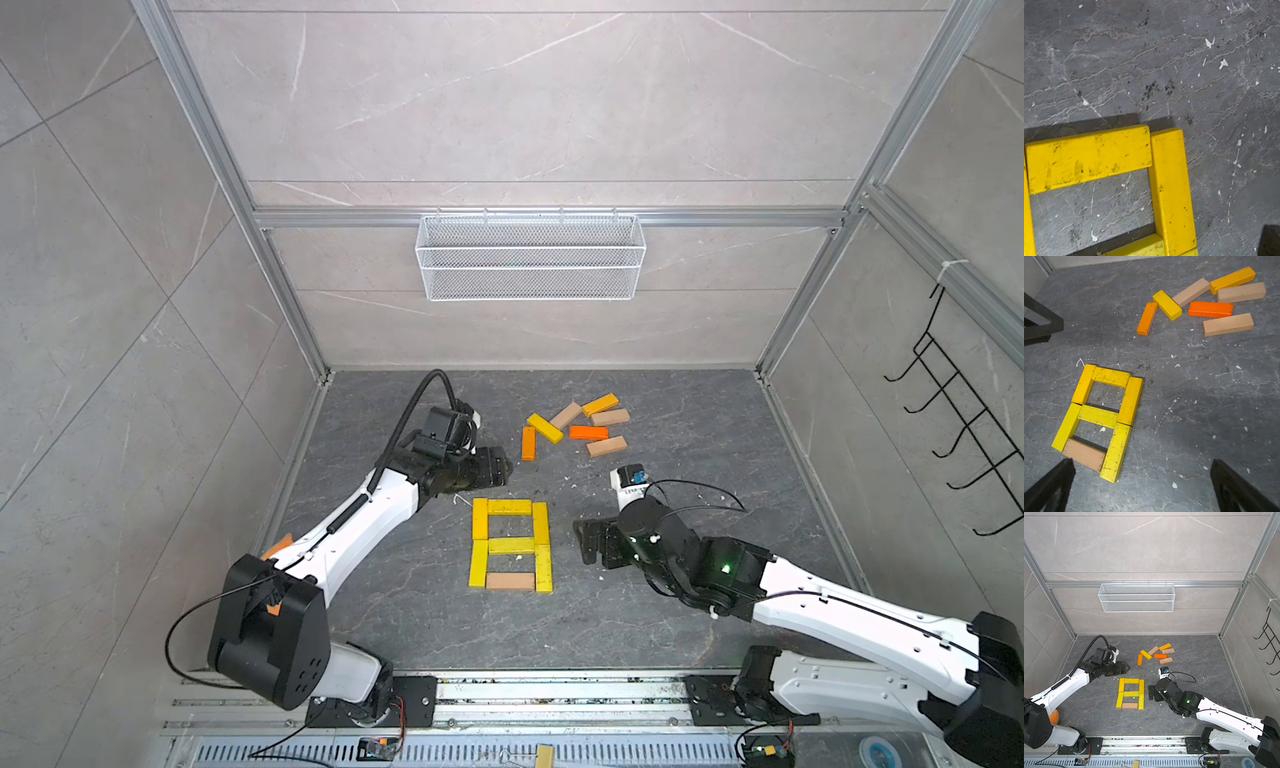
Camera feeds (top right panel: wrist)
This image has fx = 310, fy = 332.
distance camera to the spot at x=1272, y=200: 335 millimeters.
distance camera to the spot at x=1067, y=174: 218 millimeters.
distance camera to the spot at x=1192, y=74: 280 millimeters.
